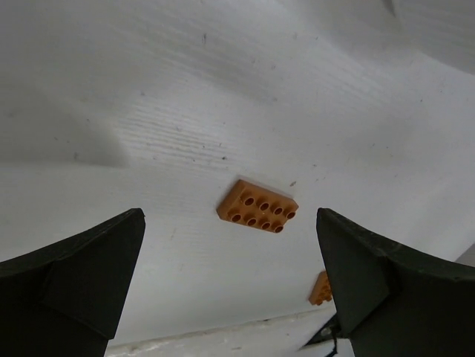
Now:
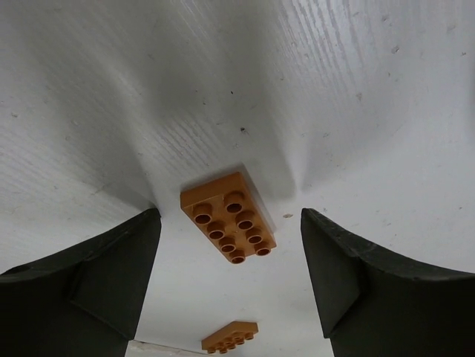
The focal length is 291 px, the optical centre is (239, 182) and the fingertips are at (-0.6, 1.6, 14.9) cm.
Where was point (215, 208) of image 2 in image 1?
[239, 208]
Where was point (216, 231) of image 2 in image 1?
[250, 220]
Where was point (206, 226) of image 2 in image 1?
[243, 220]
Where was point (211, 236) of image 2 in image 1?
[249, 224]
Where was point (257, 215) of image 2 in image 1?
[269, 196]
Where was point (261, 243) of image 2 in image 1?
[285, 210]
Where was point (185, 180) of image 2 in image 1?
[214, 202]
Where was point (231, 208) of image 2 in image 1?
[248, 202]
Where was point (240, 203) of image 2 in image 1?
[251, 196]
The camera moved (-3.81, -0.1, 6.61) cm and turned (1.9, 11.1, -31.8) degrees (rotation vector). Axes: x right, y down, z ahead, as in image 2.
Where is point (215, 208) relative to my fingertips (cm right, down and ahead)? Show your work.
In image 1: (239, 208)
Lens distortion: small
Corrected for the turn = (239, 208) rotated by (-1.9, -11.1, 31.8) degrees = (168, 198)
Parallax in x = 168 − 215 = -47 px
Pixels from centre = 168 − 239 = -71 px
Depth = (focal length × move right − pixels from centre × move ahead) / parallax = (291 × (-3.81) − (-71) × 6.61) / (-47) = (-1108.71 − (-469.31)) / (-47) = -639.4 / (-47) = 13.6 cm
Right of the camera = (x − centre x) × depth / focal length = (215 − 239) × 13.6 / 291 = -1.1 cm
Down from the camera = (y − centre y) × depth / focal length = (208 − 182) × 13.6 / 291 = 1.2 cm
From the fingertips = (right, down, depth) − fingertips = (-1.1, 1.2, 13.6) − (-0.6, 1.6, 14.9) = (-0.5, -0.4, -1.3) cm
Between the fingers? maybe
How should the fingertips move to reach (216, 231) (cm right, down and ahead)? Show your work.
In image 1: (250, 220)
Lens distortion: small
Corrected for the turn = (250, 220) rotated by (-1.9, -11.1, 31.8) degrees = (171, 215)
Parallax in x = 171 − 216 = -45 px
Pixels from centre = 171 − 239 = -68 px
Depth = (focal length × move right − pixels from centre × move ahead) / parallax = (291 × (-3.81) − (-68) × 6.61) / (-45) = (-1108.71 − (-449.48)) / (-45) = -659.23 / (-45) = 14.6 cm
Right of the camera = (x − centre x) × depth / focal length = (216 − 239) × 14.6 / 291 = -1.2 cm
Down from the camera = (y − centre y) × depth / focal length = (231 − 182) × 14.6 / 291 = 2.5 cm
From the fingertips = (right, down, depth) − fingertips = (-1.2, 2.5, 14.6) − (-0.6, 1.6, 14.9) = (-0.6, 0.9, -0.3) cm
Between the fingers? yes
